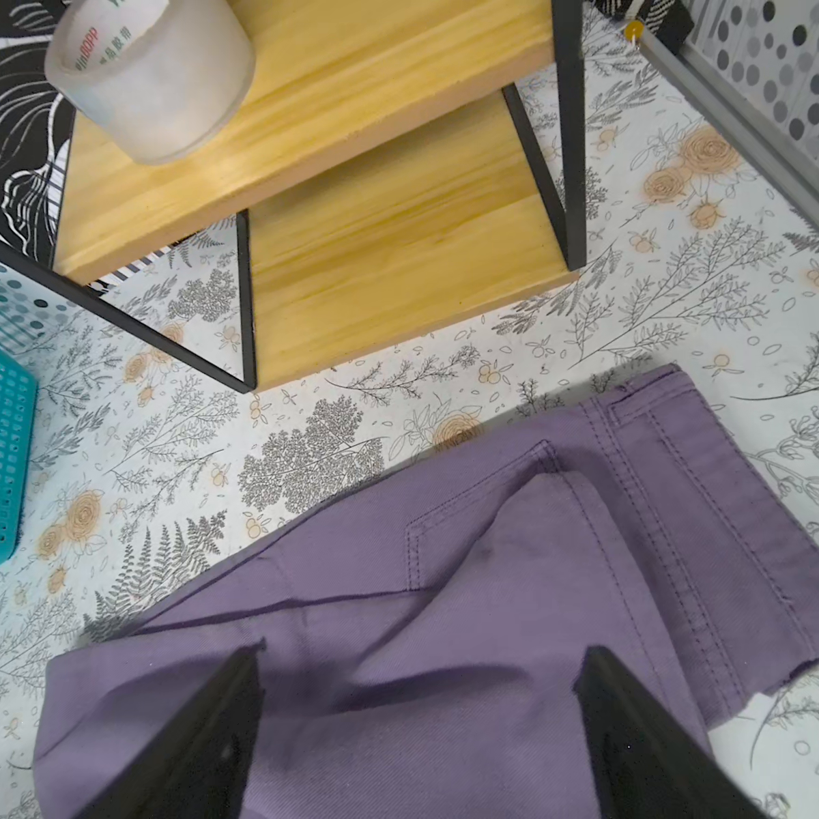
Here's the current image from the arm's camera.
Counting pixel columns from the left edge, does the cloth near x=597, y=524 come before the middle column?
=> no
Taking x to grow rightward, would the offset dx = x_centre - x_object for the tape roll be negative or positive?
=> positive
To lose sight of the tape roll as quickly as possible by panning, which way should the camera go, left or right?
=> right
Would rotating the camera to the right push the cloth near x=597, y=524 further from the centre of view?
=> no
